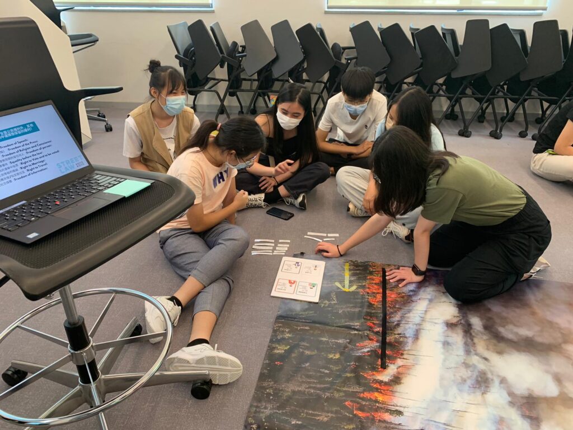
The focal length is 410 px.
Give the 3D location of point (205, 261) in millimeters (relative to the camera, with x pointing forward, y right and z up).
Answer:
(1570, -314, -178)

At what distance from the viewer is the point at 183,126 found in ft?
6.90

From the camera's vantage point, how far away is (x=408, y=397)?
47.9 inches

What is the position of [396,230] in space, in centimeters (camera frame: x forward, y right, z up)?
(204, 55, -8)

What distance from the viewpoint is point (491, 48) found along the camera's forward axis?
10.7ft

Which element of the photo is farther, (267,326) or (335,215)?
(335,215)

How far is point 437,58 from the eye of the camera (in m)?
3.30

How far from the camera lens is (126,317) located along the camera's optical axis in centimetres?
152

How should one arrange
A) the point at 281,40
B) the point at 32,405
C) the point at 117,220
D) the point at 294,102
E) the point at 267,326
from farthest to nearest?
the point at 281,40 → the point at 294,102 → the point at 267,326 → the point at 32,405 → the point at 117,220

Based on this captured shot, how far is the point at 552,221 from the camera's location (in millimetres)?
2186

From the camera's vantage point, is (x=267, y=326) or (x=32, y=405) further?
(x=267, y=326)

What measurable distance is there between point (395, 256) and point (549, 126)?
5.24 ft

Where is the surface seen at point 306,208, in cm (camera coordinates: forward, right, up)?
(232, 11, 4)

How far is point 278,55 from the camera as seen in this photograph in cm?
349

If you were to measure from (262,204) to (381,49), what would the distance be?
185 centimetres

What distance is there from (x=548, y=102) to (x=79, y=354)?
13.3ft

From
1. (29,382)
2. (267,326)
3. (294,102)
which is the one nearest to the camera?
(29,382)

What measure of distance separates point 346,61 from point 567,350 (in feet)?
9.34

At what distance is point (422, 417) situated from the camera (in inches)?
45.8

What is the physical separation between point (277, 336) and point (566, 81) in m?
3.35

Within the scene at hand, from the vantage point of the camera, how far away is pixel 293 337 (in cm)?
143

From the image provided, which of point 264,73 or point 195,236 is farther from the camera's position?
point 264,73

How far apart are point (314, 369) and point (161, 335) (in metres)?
0.49
